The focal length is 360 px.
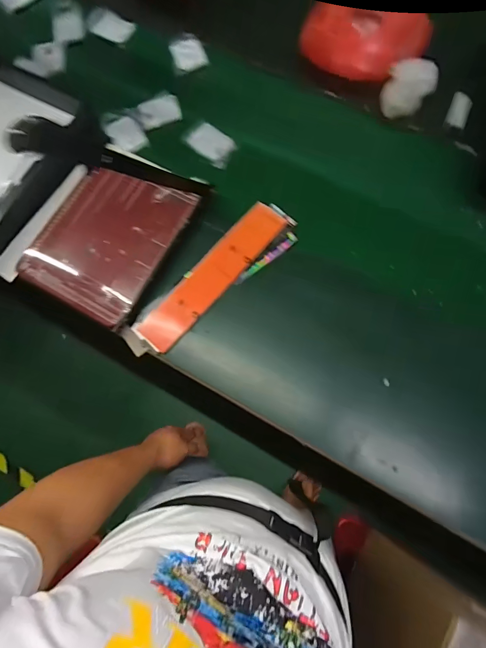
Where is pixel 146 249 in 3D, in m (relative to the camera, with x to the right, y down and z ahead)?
(-0.194, -0.151, 0.732)

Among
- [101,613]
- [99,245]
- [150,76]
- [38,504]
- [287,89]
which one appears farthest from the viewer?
[150,76]

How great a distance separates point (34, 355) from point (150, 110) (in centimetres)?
123.8

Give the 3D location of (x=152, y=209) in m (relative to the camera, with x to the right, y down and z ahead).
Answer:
(-0.186, -0.236, 0.744)

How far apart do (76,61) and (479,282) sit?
3.595 ft

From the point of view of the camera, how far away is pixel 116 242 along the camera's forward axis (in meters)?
0.746

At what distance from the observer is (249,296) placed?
106.4 centimetres

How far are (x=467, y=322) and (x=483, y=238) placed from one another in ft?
0.627

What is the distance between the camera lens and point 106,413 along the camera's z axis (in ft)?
5.304

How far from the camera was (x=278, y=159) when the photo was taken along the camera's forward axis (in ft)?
3.136

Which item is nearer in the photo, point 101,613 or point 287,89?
point 101,613

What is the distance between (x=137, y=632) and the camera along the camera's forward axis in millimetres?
200

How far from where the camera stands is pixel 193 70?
894 mm

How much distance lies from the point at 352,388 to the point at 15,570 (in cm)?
88.7

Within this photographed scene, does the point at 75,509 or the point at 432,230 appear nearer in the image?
the point at 75,509

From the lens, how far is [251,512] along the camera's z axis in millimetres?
411

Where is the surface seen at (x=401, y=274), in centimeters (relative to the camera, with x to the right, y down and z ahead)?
(41.3, -12.9, 94.6)

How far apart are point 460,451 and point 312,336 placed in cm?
45.0

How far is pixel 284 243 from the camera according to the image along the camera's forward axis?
0.768 metres

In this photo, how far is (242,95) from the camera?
89.6 centimetres

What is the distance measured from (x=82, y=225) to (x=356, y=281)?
2.303 ft

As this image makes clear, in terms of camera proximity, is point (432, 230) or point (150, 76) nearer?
point (432, 230)

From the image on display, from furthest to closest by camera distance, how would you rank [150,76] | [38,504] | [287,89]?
1. [150,76]
2. [287,89]
3. [38,504]
